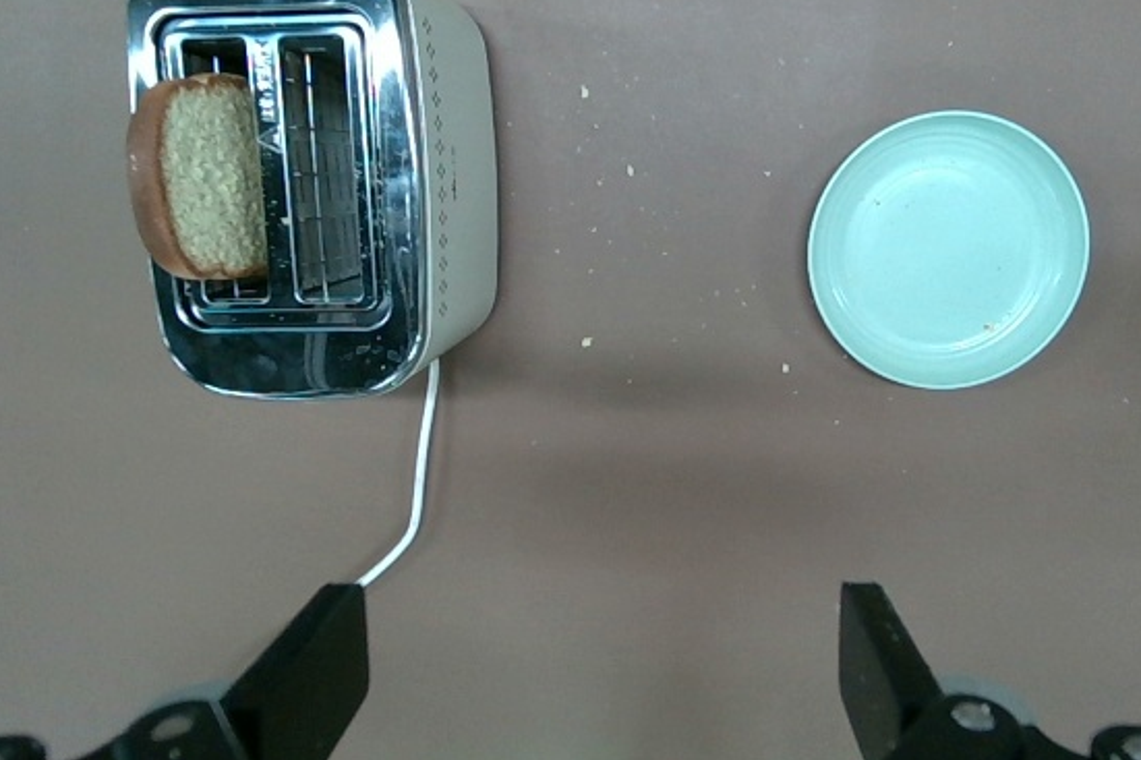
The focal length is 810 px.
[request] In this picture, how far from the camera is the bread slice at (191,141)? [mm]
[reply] Approx. 392 millimeters
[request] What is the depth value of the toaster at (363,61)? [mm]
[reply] Approx. 406 millimeters
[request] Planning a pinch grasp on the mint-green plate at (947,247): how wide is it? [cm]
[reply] Approx. 19.7 centimeters
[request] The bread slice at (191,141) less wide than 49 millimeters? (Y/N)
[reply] N
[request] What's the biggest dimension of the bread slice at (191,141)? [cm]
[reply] Approx. 9.8 centimeters
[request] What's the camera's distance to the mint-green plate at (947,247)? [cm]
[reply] Approx. 58.1 centimeters
